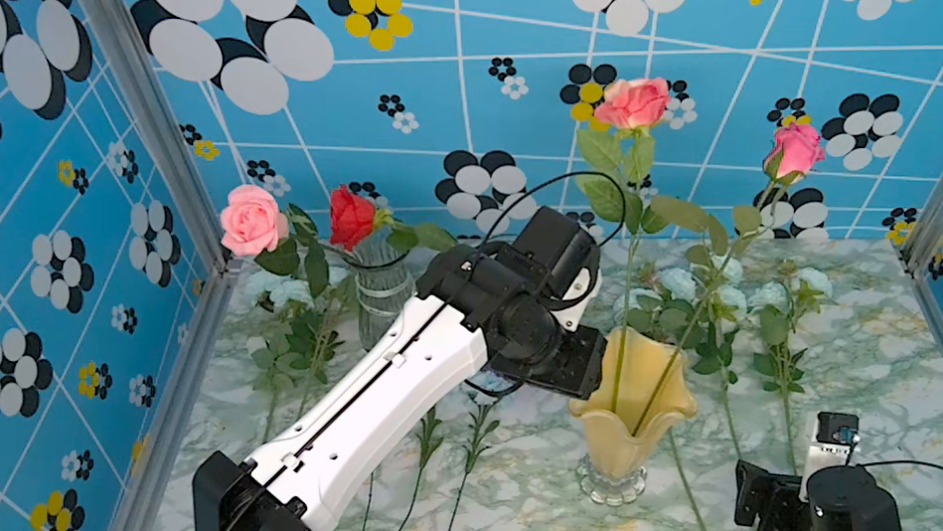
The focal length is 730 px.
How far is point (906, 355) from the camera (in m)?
1.10
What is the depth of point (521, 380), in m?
0.72
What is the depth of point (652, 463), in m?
0.98
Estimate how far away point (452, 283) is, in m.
0.55
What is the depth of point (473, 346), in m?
0.53
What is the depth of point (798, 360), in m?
1.07
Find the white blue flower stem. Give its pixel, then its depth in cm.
(674, 440), 100.1 cm
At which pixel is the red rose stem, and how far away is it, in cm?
(356, 220), 85.2 cm
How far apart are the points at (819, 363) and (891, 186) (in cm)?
32.7
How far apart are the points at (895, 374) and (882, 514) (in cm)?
54.6
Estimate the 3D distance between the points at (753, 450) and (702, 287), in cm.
26.2
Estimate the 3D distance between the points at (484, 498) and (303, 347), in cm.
35.0
